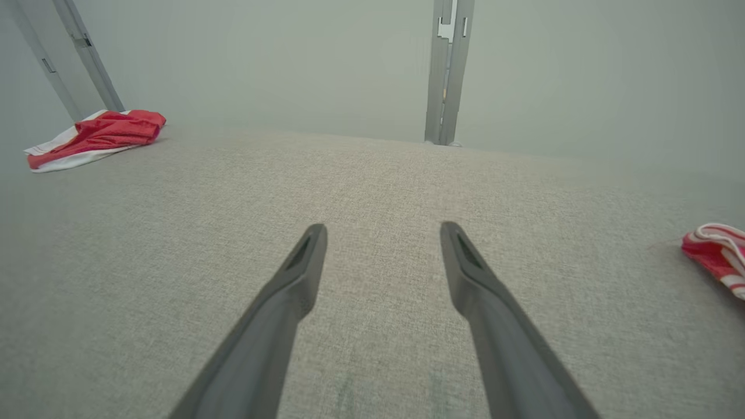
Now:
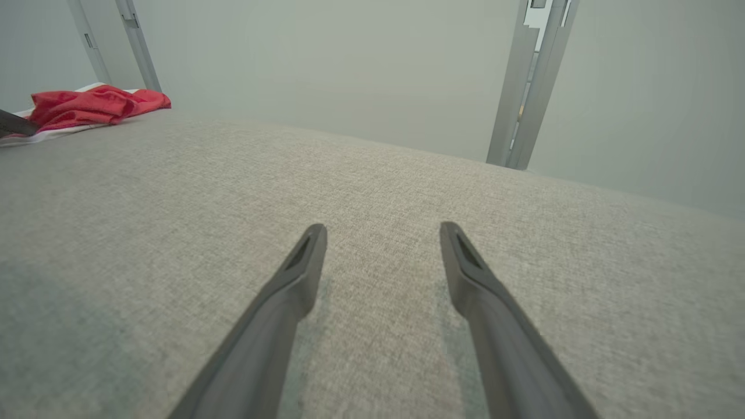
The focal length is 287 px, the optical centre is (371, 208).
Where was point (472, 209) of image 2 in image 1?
[416, 164]
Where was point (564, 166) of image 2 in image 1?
[478, 134]
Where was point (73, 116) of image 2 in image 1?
[113, 140]
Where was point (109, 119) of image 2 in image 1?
[145, 140]
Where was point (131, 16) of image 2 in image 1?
[82, 36]
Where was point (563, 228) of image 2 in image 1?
[458, 166]
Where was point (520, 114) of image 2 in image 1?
[444, 97]
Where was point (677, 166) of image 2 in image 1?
[549, 124]
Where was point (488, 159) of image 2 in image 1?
[425, 135]
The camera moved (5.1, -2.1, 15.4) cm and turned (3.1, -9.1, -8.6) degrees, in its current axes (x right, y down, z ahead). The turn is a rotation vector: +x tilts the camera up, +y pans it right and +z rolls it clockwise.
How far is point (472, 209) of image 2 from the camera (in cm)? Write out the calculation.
Match in image 1: (416, 164)
Lens distortion: small
With the camera's turn undone = (416, 164) rotated by (-3.1, 9.1, 8.6) degrees = (469, 189)
Disparity in y = 189 - 209 = -20 px
Pixels from centre = 189 - 208 = -19 px
Depth = (focal length · move down - pixels from centre · move ahead) / disparity = (287 · (-2.1) - (-19) · 15.4) / (-20) = (-602.7 - (-292.6)) / (-20) = -310.1 / (-20) = 15.5 cm
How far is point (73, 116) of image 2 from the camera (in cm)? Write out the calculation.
Match in image 1: (113, 140)
Lens distortion: too large to triangulate
Depth ≈ 31.4 cm
